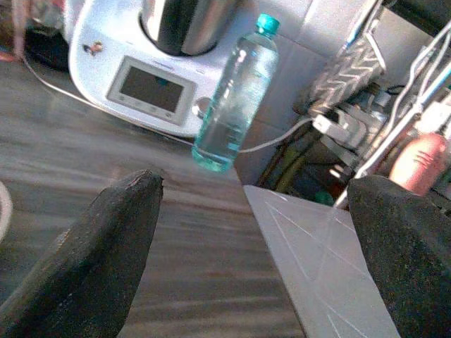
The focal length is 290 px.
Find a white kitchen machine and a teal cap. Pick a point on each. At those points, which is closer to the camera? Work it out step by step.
White kitchen machine: pixel (134, 78), depth: about 44.9 cm
Teal cap: pixel (268, 24), depth: about 37.1 cm
Compare the depths: 37.1 < 44.9
Closer to the camera: teal cap
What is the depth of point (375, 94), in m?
0.620
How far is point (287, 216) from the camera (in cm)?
41.0
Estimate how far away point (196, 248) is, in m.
0.270
